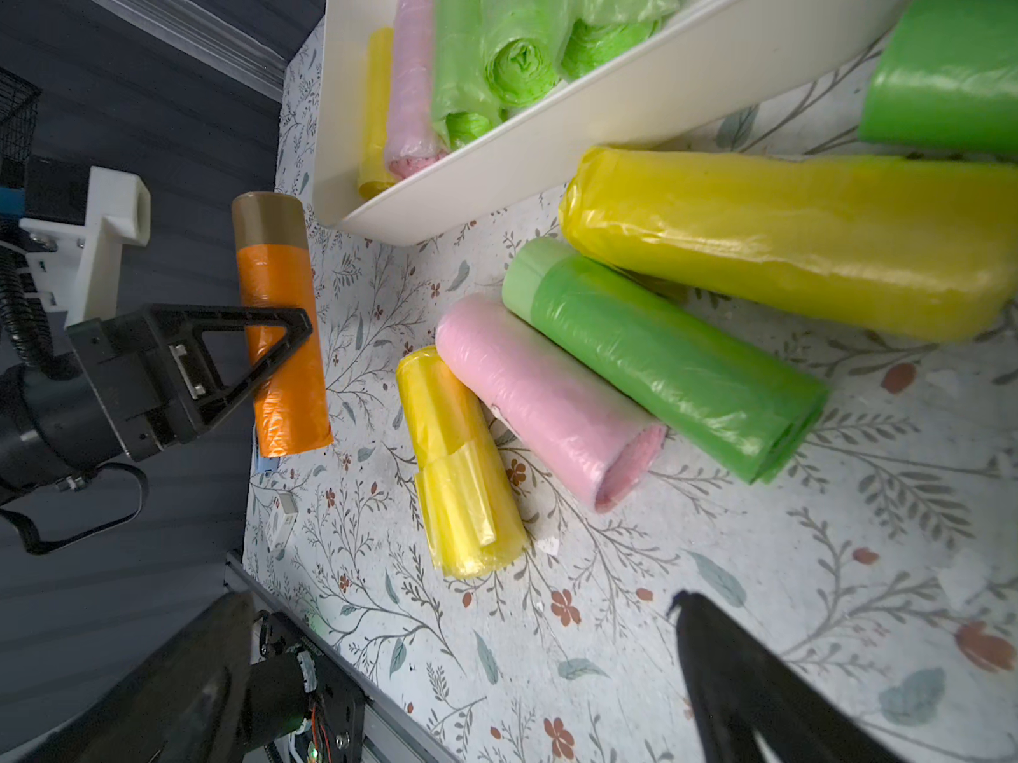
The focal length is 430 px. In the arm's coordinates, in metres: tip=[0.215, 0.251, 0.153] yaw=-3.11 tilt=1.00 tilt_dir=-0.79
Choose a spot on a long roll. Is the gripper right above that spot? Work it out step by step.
Long roll: pixel (891, 245)
Where the gripper would land: (704, 544)
Offset right in the image ~ 0.075 m
Offset up in the image ~ 0.091 m
Image right, in the arm's axes = (cos(yaw), sin(yaw)) = (cos(-3.11), sin(-3.11)) = (-1.000, -0.032)
Image up, in the arm's axes = (-sin(yaw), cos(yaw)) = (0.032, -1.000)
Move = offset right * image right + offset up * image up = 0.075 * (-1.000, -0.032) + 0.091 * (0.032, -1.000) = (-0.072, -0.093) m
Target = tip + move = (0.215, 0.251) + (-0.072, -0.093) = (0.143, 0.158) m
Length of the move = sqrt((-0.072)**2 + (-0.093)**2) = 0.118 m
Lined up (within 0.02 m)? 0.118 >= 0.02, so no
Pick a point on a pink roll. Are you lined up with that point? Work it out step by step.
Pink roll: pixel (599, 440)
Where the gripper would land: (704, 544)
Offset right in the image ~ -0.022 m
Offset up in the image ~ 0.042 m
Image right, in the arm's axes = (cos(yaw), sin(yaw)) = (cos(-3.11), sin(-3.11)) = (-1.000, -0.032)
Image up, in the arm's axes = (-sin(yaw), cos(yaw)) = (0.032, -1.000)
Move = offset right * image right + offset up * image up = -0.022 * (-1.000, -0.032) + 0.042 * (0.032, -1.000) = (0.023, -0.041) m
Target = tip + move = (0.215, 0.251) + (0.023, -0.041) = (0.238, 0.210) m
Length of the move = sqrt(0.023**2 + (-0.041)**2) = 0.047 m
Lined up (within 0.02 m)? 0.047 >= 0.02, so no
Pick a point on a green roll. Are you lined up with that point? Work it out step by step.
Green roll: pixel (730, 395)
Where the gripper would land: (704, 544)
Offset right in the image ~ 0.029 m
Offset up in the image ~ 0.055 m
Image right, in the arm's axes = (cos(yaw), sin(yaw)) = (cos(-3.11), sin(-3.11)) = (-1.000, -0.032)
Image up, in the arm's axes = (-sin(yaw), cos(yaw)) = (0.032, -1.000)
Move = offset right * image right + offset up * image up = 0.029 * (-1.000, -0.032) + 0.055 * (0.032, -1.000) = (-0.027, -0.056) m
Target = tip + move = (0.215, 0.251) + (-0.027, -0.056) = (0.188, 0.195) m
Length of the move = sqrt((-0.027)**2 + (-0.056)**2) = 0.062 m
Lined up (within 0.02 m)? 0.062 >= 0.02, so no
